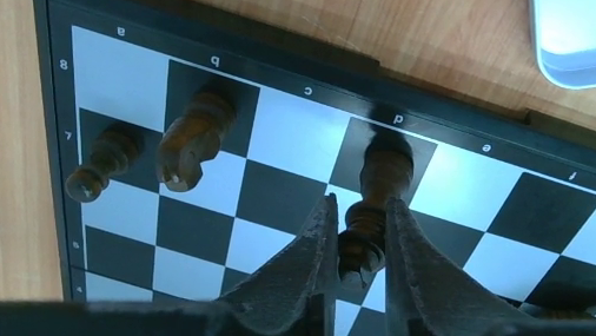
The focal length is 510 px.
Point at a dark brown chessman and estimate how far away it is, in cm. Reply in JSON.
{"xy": [116, 149], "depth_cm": 18.5}
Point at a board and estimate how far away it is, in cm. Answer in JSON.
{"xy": [587, 225], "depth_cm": 18.9}
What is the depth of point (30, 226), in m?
0.250
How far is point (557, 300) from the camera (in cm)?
21.4
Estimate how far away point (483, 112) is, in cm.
17.1
